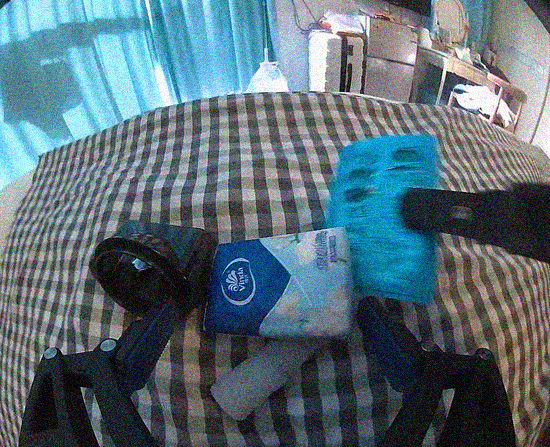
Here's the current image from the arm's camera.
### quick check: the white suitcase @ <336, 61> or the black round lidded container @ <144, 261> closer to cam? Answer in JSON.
{"answer": "black round lidded container"}

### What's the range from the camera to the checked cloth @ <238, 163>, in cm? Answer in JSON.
{"answer_cm": 18.2}

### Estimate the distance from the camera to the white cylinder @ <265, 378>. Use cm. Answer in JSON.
{"answer_cm": 9.4}

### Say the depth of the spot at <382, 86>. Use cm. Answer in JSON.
{"answer_cm": 126.0}

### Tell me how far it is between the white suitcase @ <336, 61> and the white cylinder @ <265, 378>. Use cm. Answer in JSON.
{"answer_cm": 153.9}

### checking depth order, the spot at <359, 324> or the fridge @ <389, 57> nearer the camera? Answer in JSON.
{"answer": "spot at <359, 324>"}

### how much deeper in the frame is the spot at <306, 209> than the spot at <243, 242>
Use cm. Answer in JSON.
{"answer_cm": 2.9}

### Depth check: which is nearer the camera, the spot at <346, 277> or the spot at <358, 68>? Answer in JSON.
{"answer": "spot at <346, 277>"}

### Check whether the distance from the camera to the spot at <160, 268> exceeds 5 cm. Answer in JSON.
{"answer": true}

